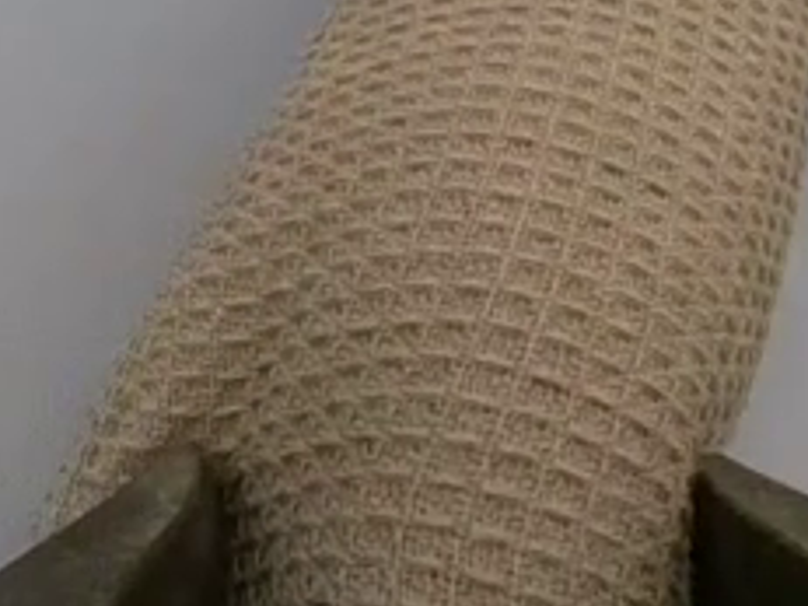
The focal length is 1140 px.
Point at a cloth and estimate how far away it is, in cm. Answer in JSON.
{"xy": [449, 341], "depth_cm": 10.2}
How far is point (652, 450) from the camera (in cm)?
10.1
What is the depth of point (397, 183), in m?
0.11
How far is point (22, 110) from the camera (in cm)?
13.7
